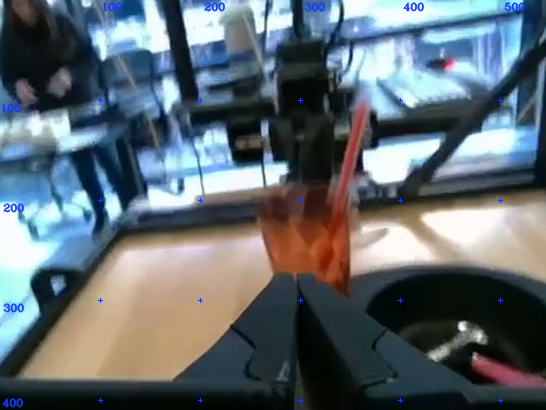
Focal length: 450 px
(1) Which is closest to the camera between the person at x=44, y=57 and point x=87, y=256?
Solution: point x=87, y=256
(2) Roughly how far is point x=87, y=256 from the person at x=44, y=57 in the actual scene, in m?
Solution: 2.3 m
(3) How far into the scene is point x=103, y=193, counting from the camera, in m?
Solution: 3.0 m
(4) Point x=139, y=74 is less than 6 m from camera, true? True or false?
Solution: true
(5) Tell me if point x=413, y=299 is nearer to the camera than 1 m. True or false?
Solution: true
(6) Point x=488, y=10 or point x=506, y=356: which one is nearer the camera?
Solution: point x=506, y=356
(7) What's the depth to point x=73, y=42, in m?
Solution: 2.6 m
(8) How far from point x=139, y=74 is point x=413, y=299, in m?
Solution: 3.2 m
